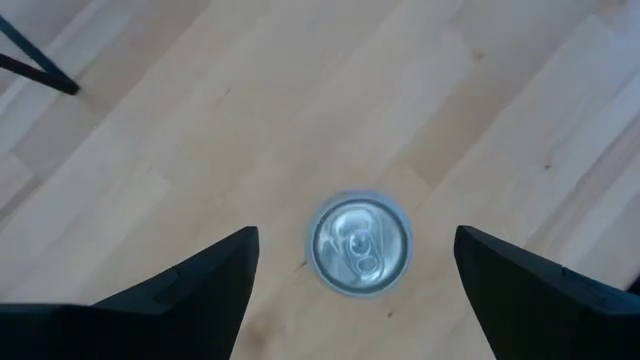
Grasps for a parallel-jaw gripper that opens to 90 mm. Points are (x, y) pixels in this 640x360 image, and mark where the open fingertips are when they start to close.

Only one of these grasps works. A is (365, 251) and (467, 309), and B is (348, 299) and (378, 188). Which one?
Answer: B

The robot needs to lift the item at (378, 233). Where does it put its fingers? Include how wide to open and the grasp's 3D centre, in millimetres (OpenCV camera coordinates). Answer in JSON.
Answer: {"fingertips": [[300, 269], [409, 214]], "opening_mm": 78, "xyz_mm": [21, 38, 208]}

